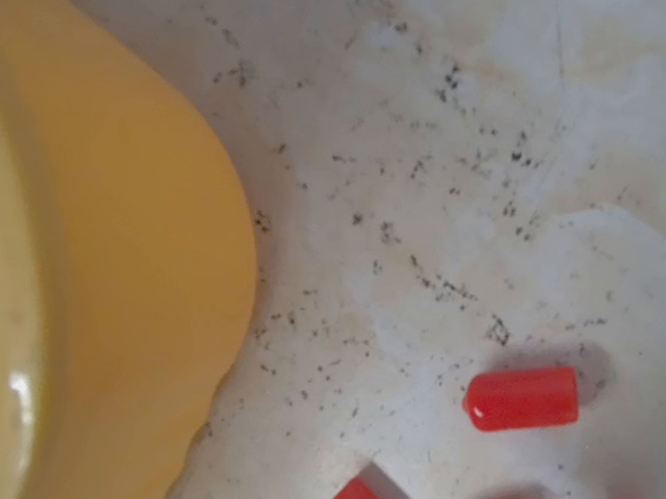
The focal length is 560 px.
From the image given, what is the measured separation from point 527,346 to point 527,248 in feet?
0.065

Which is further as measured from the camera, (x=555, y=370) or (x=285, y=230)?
(x=285, y=230)

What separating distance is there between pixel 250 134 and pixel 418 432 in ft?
0.249

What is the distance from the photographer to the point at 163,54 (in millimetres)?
152

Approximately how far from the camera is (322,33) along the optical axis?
0.133m

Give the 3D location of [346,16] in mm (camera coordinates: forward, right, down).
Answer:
(130, 4, -46)

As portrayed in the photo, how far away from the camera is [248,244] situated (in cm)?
13.9

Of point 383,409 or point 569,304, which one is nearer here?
point 569,304

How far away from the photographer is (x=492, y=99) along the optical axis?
0.380ft

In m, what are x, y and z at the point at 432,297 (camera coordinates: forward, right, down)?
(0.124, 0.023, 0.010)

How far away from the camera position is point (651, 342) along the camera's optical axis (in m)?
0.102

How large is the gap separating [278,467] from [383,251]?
2.36 inches

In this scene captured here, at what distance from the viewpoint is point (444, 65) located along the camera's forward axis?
0.120 metres

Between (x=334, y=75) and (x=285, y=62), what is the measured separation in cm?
1.2

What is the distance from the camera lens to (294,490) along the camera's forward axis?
0.472 feet

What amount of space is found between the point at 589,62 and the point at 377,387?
3.18 inches

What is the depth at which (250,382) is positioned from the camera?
14.7 centimetres

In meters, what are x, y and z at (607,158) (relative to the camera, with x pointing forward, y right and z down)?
(0.105, 0.055, -0.017)

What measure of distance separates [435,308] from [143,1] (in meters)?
0.096

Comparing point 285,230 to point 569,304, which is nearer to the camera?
point 569,304

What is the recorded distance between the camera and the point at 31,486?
82mm
